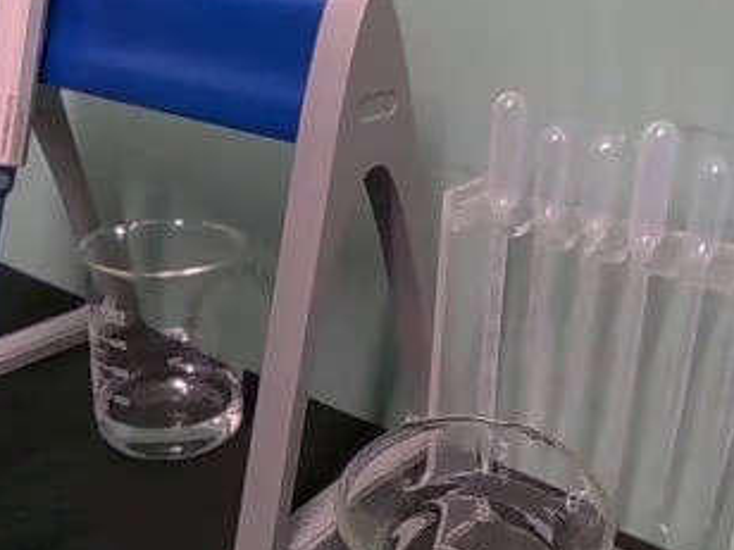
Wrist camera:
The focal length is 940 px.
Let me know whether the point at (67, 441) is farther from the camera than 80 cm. No
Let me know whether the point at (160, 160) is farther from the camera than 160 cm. No
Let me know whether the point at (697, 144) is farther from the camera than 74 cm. No
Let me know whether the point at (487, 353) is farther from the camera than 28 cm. Yes
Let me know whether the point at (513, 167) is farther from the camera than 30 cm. Yes
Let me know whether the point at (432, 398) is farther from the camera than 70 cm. No
